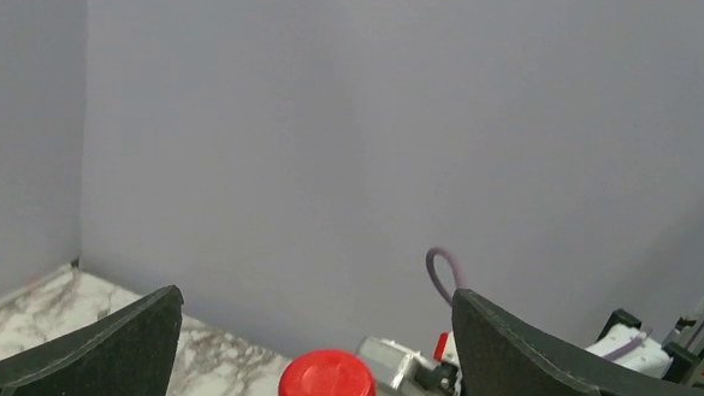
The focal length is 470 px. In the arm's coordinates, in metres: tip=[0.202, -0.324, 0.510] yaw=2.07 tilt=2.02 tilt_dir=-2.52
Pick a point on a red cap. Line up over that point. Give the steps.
Red cap: at (326, 384)
Where the gripper would land: (300, 355)
Gap right in the picture ≈ 0.009 m
Gap up in the picture ≈ -0.012 m
Picture right, in the arm's axes = (cos(yaw), sin(yaw)) = (cos(2.07), sin(2.07)) = (-0.479, 0.878)
Picture up, in the arm's axes = (-sin(yaw), cos(yaw)) = (-0.878, -0.479)
Move = gap right · picture right + gap up · picture up = 0.009 · (-0.479, 0.878) + (-0.012) · (-0.878, -0.479) = (0.006, 0.014) m
Target = tip + move = (0.202, -0.324) + (0.006, 0.014) = (0.208, -0.310) m
Length of the move = √(0.006² + 0.014²) = 0.015 m
Lined up to begin with (within 0.02 m)? 0.015 < 0.02, so yes
